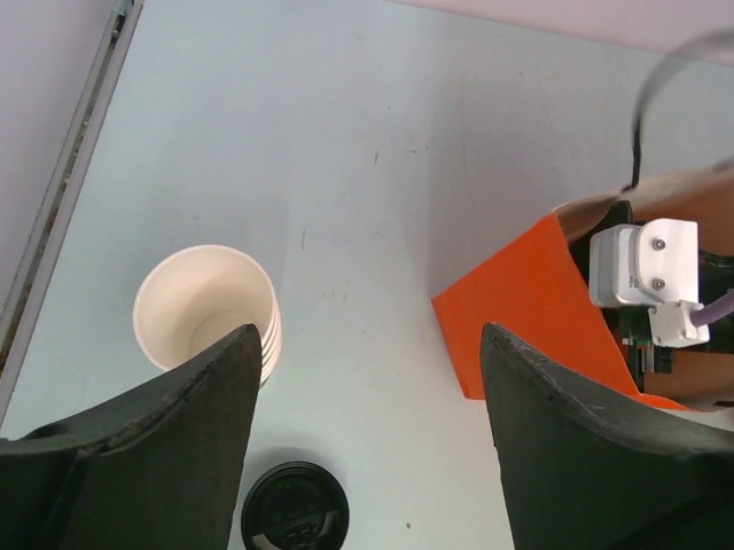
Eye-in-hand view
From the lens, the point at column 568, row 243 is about 0.323 m away.
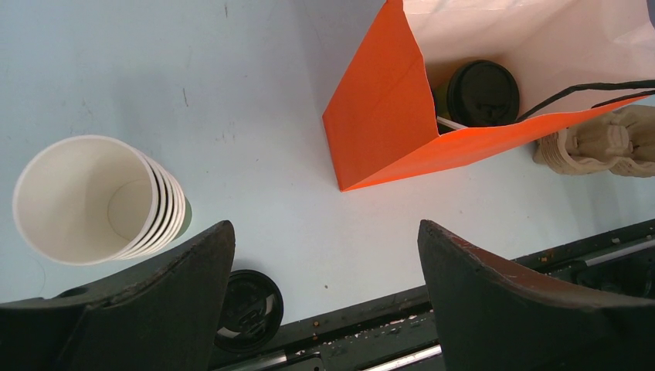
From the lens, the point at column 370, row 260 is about 0.456 m away.
